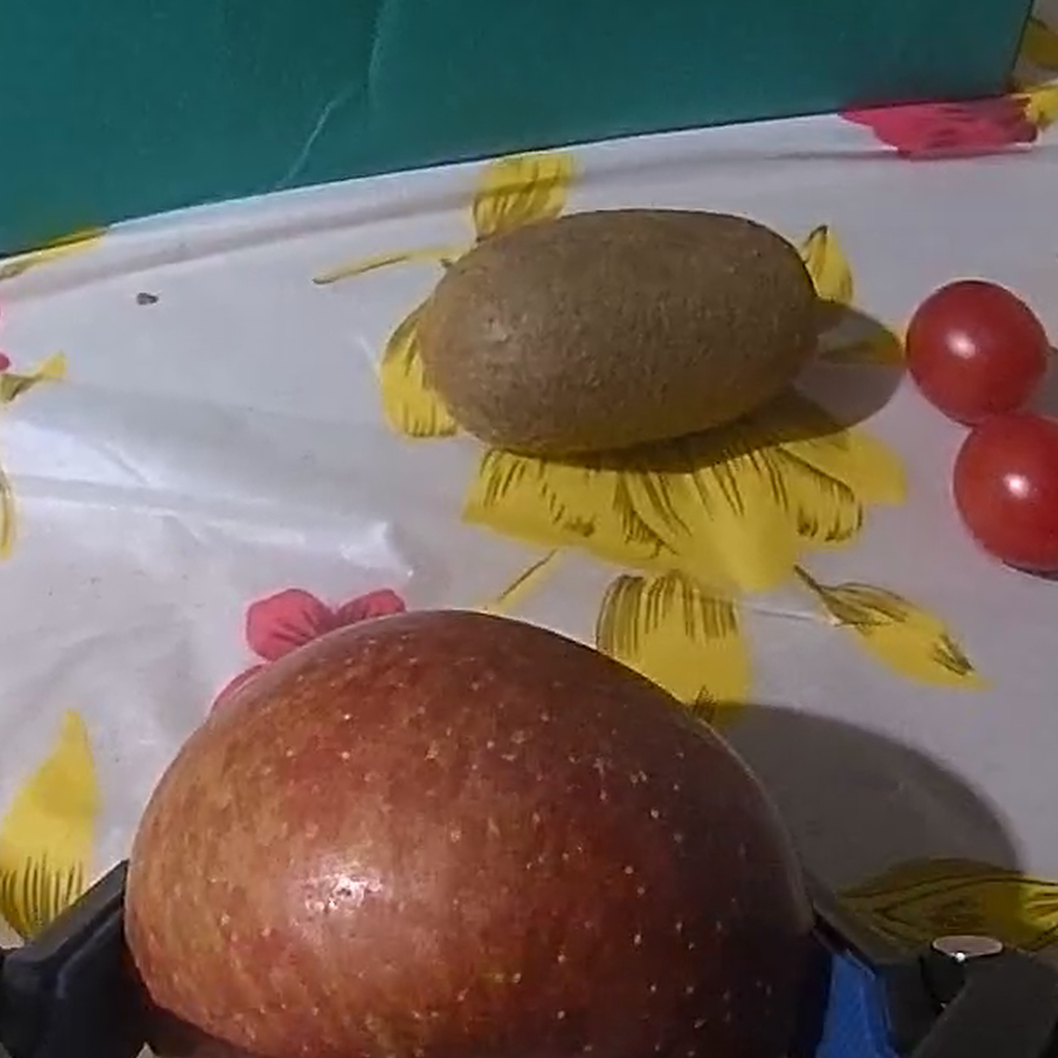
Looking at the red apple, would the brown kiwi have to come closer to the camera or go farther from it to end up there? closer
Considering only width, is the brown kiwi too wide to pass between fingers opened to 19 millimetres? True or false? true
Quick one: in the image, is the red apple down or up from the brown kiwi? down
